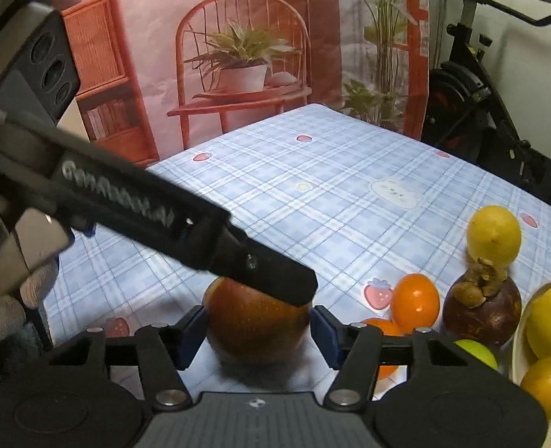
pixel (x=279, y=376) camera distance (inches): 6.6
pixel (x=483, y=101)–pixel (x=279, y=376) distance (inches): 45.3
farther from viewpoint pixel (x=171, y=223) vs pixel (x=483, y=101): pixel (x=483, y=101)
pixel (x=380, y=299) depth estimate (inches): 8.3
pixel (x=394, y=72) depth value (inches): 36.4
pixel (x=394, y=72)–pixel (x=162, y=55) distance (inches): 31.1
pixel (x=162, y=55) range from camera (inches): 28.2
